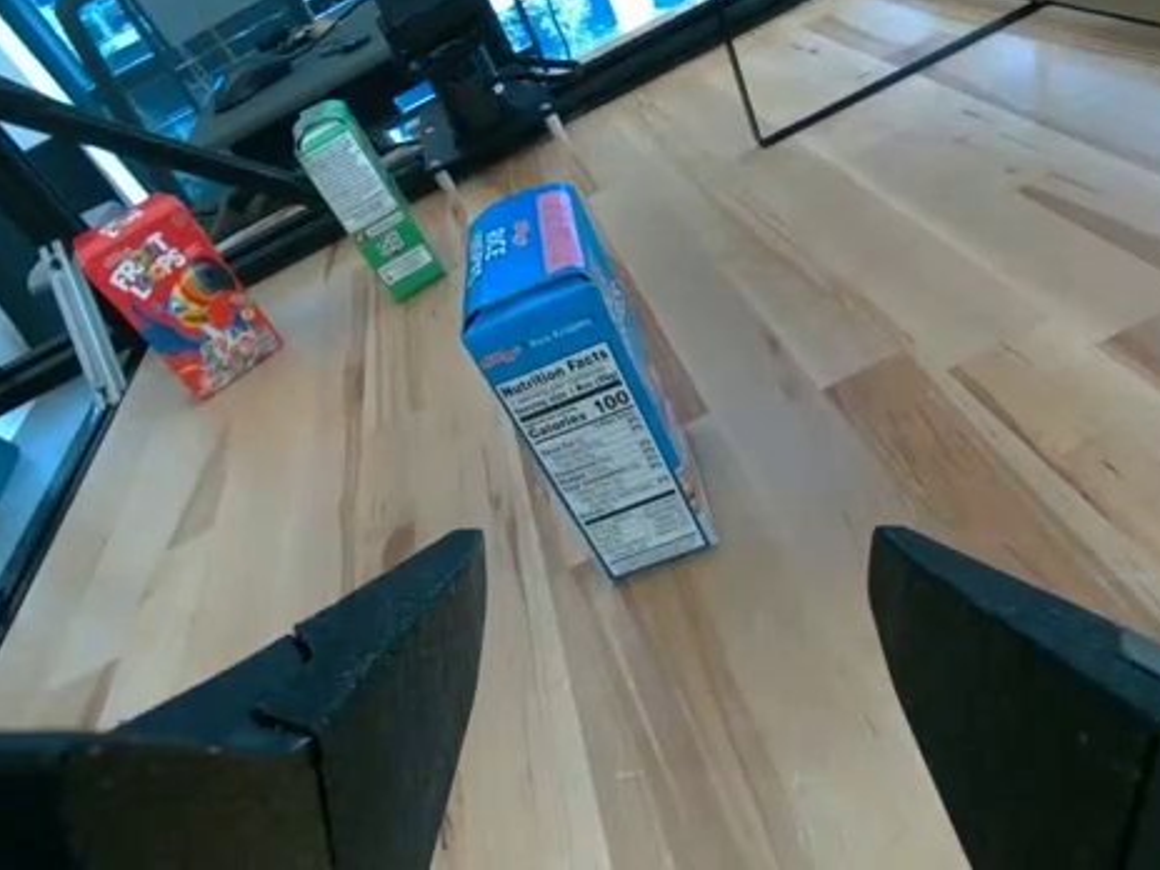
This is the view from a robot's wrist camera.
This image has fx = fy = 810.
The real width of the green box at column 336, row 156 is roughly 1.7 in.
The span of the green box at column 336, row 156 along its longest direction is 5.3 in.
